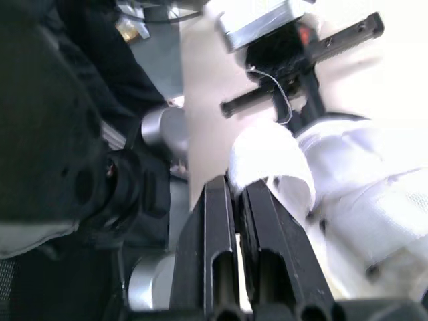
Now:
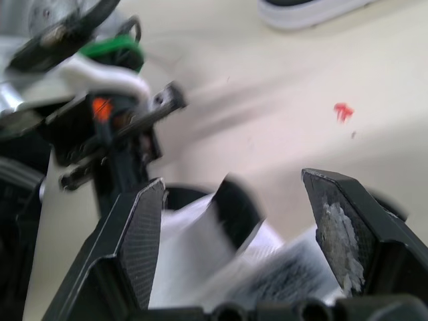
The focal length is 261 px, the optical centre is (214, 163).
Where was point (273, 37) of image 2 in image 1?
out of view
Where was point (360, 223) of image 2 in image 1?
on the gripper
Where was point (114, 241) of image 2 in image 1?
on the gripper
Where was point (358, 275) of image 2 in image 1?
on the gripper
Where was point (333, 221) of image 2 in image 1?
on the gripper
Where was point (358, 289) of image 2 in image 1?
on the gripper
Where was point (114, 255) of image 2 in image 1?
on the gripper
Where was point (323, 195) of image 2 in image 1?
on the gripper
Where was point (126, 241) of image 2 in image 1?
on the gripper
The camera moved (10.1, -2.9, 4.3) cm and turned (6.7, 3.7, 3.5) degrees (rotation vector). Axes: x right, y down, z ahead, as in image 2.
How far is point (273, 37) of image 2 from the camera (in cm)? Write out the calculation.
In image 1: out of view, so can't triangulate
Estimated depth: about 23.6 cm
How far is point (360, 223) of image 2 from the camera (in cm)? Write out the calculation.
In image 1: it moves with the camera, so can't triangulate
Estimated depth: about 6.5 cm
